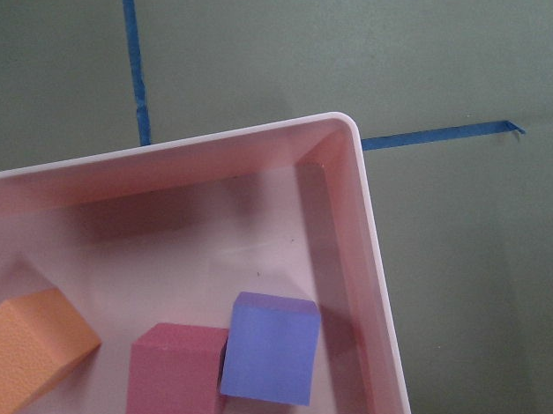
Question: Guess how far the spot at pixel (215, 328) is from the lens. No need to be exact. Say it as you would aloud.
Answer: thirty-three centimetres

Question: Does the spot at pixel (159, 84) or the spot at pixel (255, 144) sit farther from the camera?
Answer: the spot at pixel (159, 84)

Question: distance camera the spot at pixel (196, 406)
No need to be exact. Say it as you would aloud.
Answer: twenty-seven centimetres

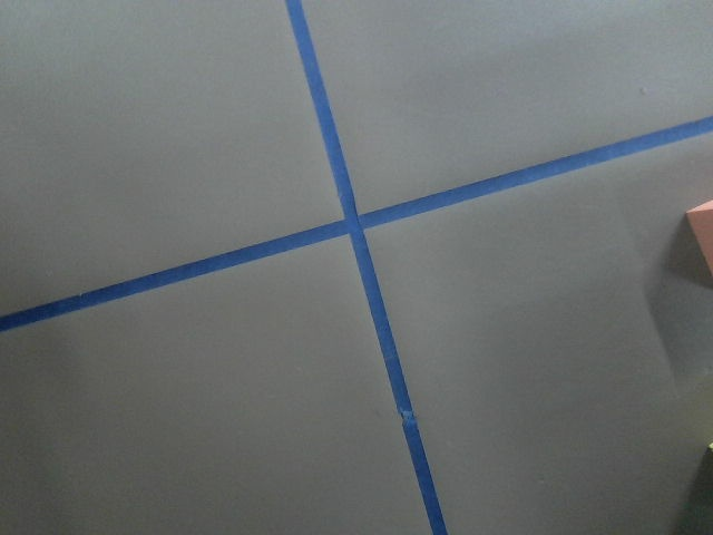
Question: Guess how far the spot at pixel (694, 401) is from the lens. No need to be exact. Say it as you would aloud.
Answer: thirty-five centimetres

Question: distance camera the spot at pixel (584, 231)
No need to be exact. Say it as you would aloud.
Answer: thirty-five centimetres

